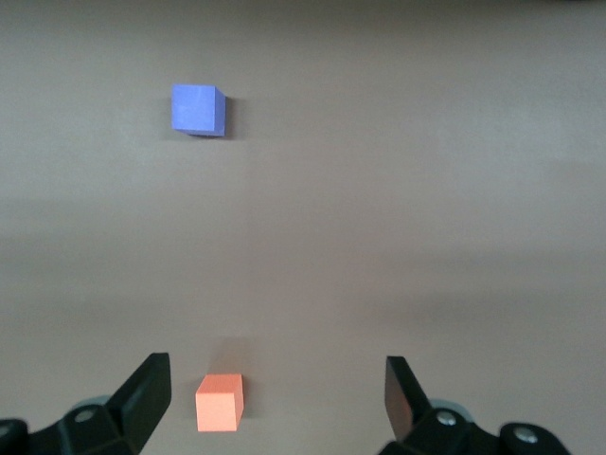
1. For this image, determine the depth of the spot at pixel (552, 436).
96 mm
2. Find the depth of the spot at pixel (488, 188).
567 mm
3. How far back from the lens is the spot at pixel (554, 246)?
578 mm
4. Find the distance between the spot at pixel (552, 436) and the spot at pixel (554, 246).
586 mm
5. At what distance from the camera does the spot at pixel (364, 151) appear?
562 mm
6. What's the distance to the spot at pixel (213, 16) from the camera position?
539 mm
